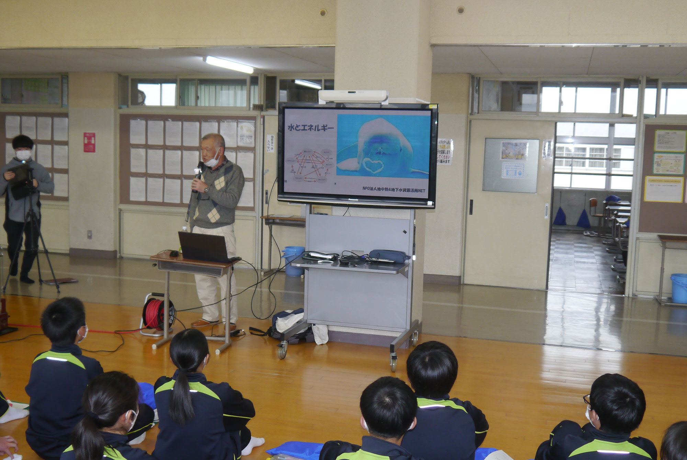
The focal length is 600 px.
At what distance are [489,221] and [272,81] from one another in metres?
3.21

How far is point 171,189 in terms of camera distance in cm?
796

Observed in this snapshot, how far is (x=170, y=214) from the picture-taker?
798cm

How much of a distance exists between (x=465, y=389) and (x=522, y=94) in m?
4.20

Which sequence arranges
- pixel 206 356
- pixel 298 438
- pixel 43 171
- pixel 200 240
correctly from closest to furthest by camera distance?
pixel 206 356
pixel 298 438
pixel 200 240
pixel 43 171

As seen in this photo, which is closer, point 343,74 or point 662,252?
point 343,74

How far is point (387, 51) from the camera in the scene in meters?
4.62

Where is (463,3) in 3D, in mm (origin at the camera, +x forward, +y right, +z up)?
(4836, 975, 1832)

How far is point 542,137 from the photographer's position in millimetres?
6875

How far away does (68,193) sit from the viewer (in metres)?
8.25

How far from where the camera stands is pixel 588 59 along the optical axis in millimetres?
5594

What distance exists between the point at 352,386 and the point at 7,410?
1.99m

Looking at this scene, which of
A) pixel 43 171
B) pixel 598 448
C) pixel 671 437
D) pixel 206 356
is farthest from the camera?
pixel 43 171

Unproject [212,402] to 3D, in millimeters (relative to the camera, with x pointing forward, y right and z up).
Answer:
(2301, -506, -666)

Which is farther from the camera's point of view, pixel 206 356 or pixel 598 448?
pixel 206 356

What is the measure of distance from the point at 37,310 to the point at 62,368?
3196 mm

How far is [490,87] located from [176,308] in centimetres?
431

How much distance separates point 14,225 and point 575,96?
20.6ft

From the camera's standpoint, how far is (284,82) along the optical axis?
7.51m

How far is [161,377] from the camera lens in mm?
2426

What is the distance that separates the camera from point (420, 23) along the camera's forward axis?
4.59 meters

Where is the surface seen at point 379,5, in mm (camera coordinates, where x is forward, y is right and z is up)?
(4621, 279, 1738)

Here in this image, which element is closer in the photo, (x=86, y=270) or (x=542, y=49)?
(x=542, y=49)
